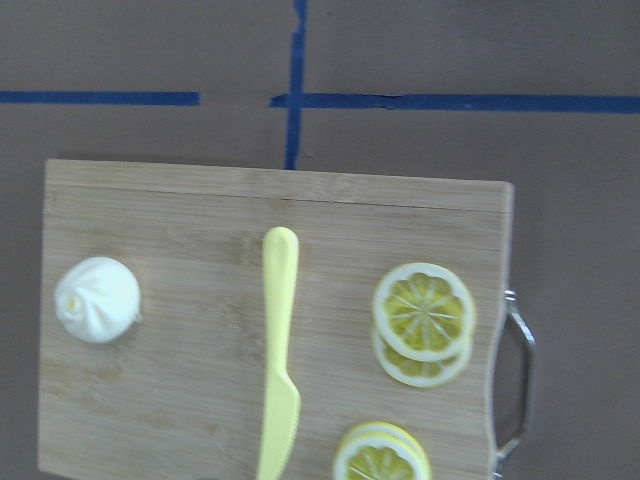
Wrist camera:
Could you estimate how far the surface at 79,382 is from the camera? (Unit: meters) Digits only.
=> 0.343
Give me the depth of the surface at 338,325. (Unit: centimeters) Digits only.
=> 30.5
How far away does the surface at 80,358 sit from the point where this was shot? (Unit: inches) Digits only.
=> 13.5
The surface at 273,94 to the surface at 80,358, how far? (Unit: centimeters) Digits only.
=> 23.9
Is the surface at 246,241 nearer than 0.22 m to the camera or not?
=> No
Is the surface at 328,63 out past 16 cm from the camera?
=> Yes
